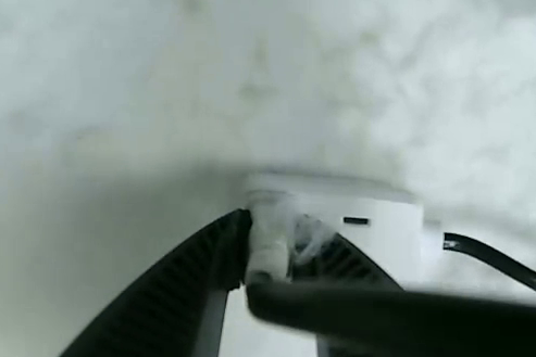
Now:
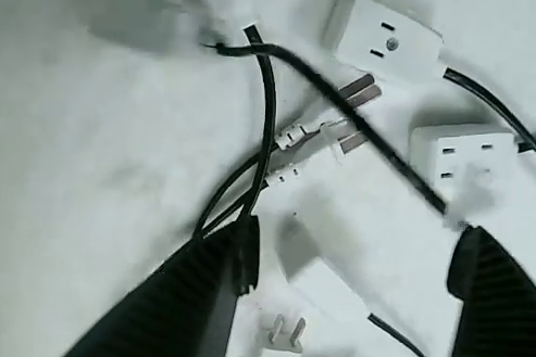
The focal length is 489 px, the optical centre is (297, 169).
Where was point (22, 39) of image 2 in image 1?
[278, 104]
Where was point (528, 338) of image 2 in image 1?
on the gripper
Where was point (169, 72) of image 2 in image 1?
[491, 90]
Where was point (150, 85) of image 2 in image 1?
[467, 118]
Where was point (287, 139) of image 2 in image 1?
out of view
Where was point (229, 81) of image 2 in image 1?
out of view
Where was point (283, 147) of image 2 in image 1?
out of view
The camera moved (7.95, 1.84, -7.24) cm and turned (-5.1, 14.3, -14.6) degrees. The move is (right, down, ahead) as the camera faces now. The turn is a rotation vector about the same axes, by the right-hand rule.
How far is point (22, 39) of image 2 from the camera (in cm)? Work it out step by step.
Match in image 1: (278, 104)
Lens distortion: small
Corrected for the turn = (278, 104) rotated by (5.1, -14.3, 14.6) degrees = (176, 37)
Shift in x = 176 - 22 = 154 px
Pixels from centre = 176 - 297 = -121 px
Depth = (focal length * move right - pixels from centre * move ahead) / shift = (489 * 7.95 - (-121) * (-7.24)) / 154 = (3887.55 - 876.04) / 154 = 3011.51 / 154 = 19.6 cm
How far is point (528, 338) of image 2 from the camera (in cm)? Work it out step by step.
Match in image 1: it moves with the camera, so can't triangulate
Depth: about 8.8 cm
